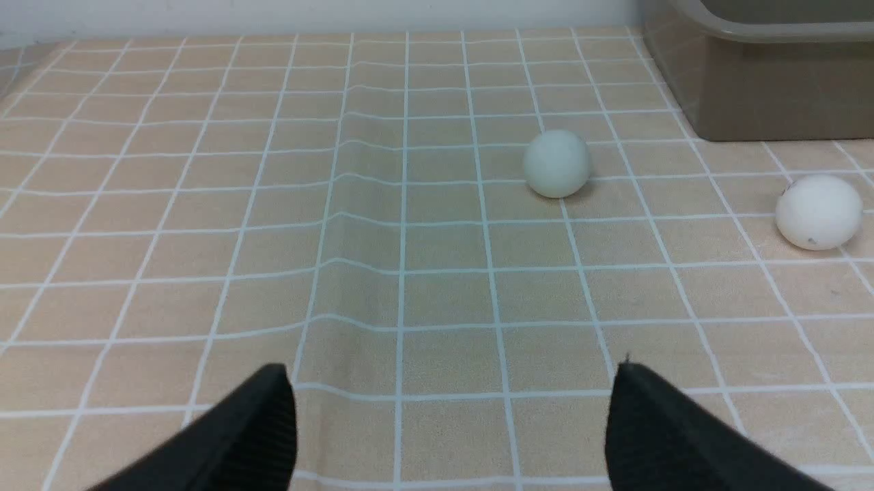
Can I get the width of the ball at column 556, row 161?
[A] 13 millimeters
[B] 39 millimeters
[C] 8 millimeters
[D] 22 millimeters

[B] 39 millimeters

